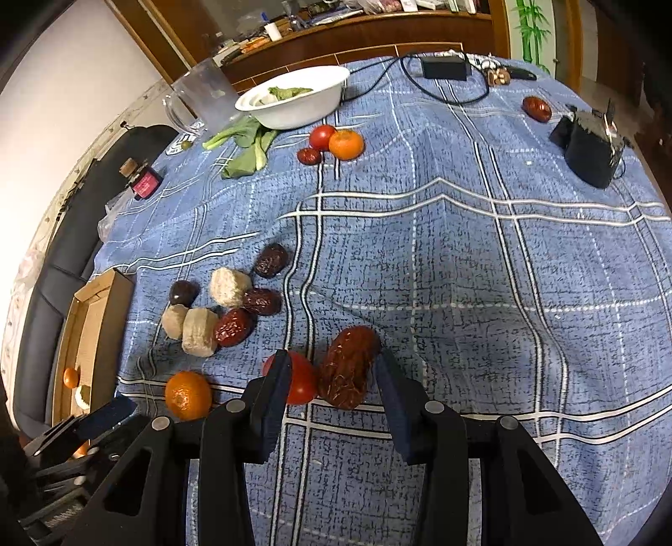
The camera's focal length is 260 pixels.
Find which of the white bowl at 294,101 and the red tomato at 300,377 lies farther from the camera.
Answer: The white bowl
Which has more distance from the camera: the large red date at 348,365 or the plastic jug at 206,98?
Answer: The plastic jug
Distance, the large red date at 348,365 to the white bowl at 294,101?
Answer: 26.9 centimeters
